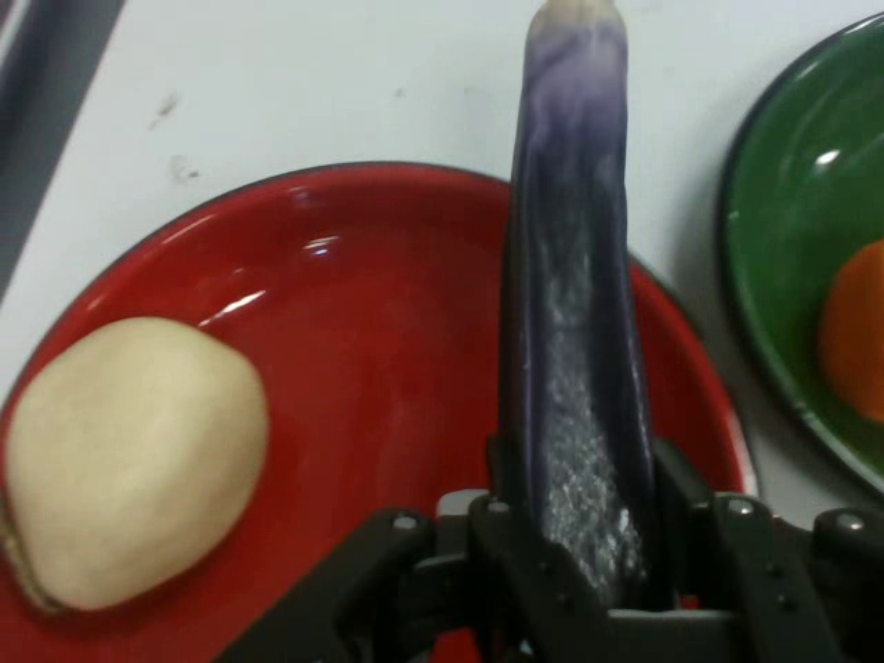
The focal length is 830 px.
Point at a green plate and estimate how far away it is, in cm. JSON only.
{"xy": [788, 235], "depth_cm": 30.5}
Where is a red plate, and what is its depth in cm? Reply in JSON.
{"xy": [375, 347], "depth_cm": 30.9}
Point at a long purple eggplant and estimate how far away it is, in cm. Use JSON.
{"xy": [573, 333], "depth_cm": 18.6}
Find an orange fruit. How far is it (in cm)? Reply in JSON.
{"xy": [855, 333], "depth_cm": 26.0}
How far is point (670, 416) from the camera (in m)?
0.267
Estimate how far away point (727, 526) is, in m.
0.127
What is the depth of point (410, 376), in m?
0.302
